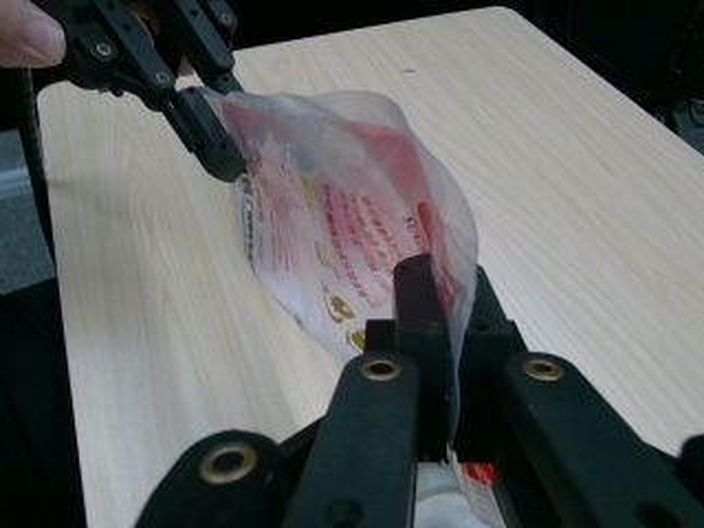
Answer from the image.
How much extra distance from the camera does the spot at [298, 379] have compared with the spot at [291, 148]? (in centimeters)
14.6 centimetres

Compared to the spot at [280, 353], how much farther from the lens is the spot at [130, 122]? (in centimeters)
15.3 centimetres

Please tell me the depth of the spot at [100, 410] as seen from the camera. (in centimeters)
31.0 centimetres

